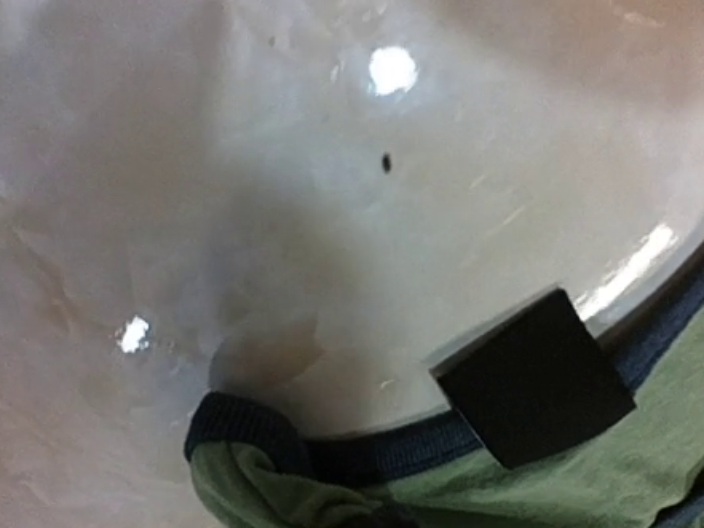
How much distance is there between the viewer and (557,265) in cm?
12.7

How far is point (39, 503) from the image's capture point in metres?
0.13

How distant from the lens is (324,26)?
10.0 centimetres

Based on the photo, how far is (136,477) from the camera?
0.13m

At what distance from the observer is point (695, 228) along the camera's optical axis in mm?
130

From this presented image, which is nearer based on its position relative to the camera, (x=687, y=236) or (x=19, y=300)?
(x=19, y=300)

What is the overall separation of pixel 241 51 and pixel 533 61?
0.203 ft

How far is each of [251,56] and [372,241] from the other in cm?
4.7

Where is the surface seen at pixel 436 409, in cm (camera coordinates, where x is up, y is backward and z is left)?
(-3.8, -13.6, -2.2)

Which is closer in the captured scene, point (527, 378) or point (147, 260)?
point (147, 260)

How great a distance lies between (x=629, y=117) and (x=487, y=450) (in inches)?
3.73

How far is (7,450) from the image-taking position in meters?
0.12

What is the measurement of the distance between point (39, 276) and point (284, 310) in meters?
0.06

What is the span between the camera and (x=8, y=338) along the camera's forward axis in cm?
11.3

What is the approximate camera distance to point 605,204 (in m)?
0.12

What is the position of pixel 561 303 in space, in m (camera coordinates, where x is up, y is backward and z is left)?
(-0.010, -0.130, -0.053)

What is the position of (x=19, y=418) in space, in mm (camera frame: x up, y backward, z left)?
(-40, -120, 87)

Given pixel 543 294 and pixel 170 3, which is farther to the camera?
pixel 543 294

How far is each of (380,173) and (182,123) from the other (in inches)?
1.66

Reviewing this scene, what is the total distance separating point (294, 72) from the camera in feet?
0.34

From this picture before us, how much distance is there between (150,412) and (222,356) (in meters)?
0.03
